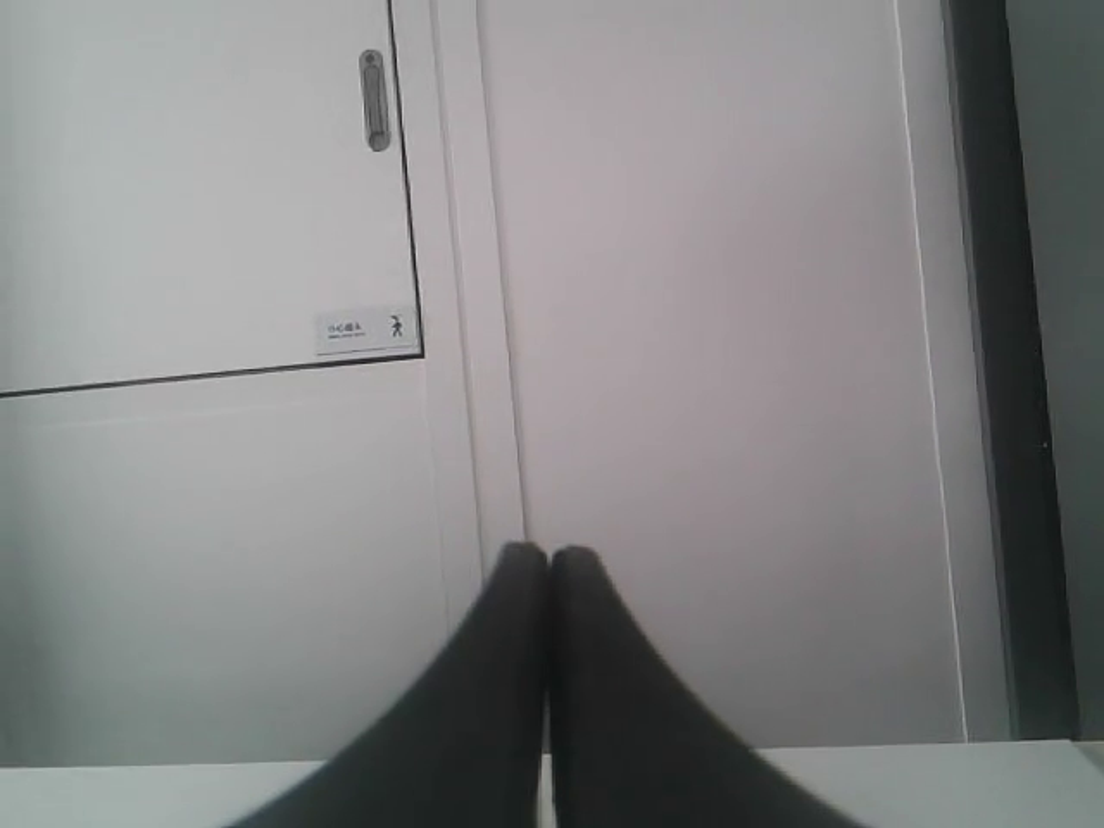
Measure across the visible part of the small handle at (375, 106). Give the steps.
Actual size ~ 12.0 cm
Edge pixels: (371, 50), (379, 150)
Size in pixels = sqrt((379 - 371)**2 + (150 - 50)**2) = 100 px
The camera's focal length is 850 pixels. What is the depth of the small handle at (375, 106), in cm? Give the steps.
Distance from the camera = focal length * actual size / size in pixels = 850 * 12.0 / 100 = 102.0 cm
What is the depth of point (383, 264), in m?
1.02
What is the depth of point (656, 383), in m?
0.94
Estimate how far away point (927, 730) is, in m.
0.88
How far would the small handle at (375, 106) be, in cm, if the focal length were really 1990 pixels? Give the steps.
Distance from the camera = focal length * actual size / size in pixels = 1990 * 12.0 / 100 = 238.8 cm
